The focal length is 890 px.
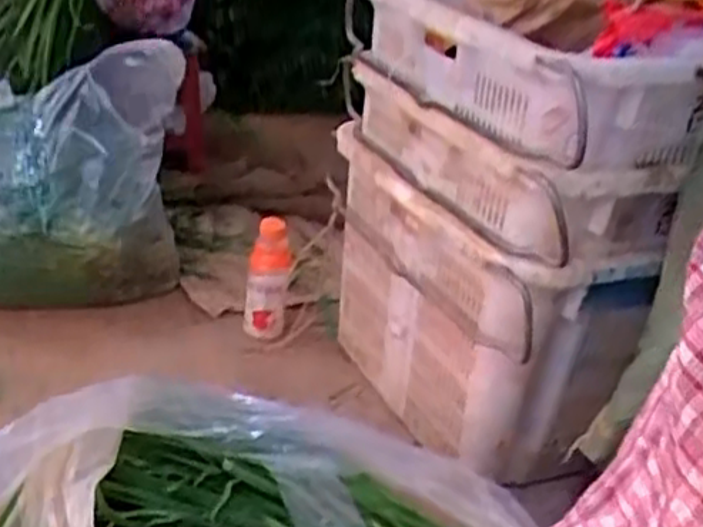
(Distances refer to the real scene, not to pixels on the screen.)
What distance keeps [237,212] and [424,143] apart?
68.4 centimetres

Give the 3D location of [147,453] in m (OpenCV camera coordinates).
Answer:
(-0.201, 0.188, 0.869)

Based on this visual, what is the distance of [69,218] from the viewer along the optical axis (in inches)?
50.13

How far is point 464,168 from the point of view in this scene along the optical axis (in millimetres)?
1044

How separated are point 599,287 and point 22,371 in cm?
79.3

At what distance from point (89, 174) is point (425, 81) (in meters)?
0.542

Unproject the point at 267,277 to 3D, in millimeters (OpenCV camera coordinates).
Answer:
(-127, 20, 1330)

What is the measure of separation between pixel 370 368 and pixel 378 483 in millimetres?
493

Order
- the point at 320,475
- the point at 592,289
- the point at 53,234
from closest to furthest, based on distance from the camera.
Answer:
the point at 320,475, the point at 592,289, the point at 53,234

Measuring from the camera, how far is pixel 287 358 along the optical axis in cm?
136.9

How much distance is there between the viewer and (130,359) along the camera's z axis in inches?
52.19

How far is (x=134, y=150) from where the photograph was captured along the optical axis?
1.375 meters

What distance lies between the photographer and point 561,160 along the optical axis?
2.941 feet

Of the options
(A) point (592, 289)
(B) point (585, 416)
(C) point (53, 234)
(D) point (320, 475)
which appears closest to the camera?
(D) point (320, 475)

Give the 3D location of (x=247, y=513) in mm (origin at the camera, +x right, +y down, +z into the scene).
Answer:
(-99, 236, 839)

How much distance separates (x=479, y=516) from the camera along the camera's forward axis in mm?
870

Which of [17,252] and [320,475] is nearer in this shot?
[320,475]

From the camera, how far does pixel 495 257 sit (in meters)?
0.963

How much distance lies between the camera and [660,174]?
0.950 metres

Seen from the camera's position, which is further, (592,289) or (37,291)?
(37,291)

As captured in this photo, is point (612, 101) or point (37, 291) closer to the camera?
point (612, 101)

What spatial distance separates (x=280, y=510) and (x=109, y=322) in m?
0.616

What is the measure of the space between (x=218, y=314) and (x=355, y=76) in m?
0.464
